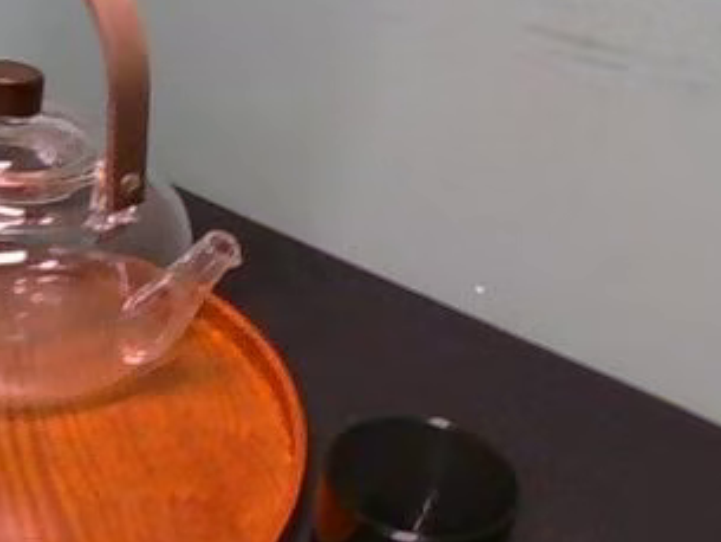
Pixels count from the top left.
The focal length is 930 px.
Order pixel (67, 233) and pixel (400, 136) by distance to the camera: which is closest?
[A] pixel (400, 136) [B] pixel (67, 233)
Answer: [B] pixel (67, 233)
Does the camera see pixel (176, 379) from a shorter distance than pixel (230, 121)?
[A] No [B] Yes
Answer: [B] Yes
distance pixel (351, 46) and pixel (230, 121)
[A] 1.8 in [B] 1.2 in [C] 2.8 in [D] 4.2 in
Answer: [D] 4.2 in
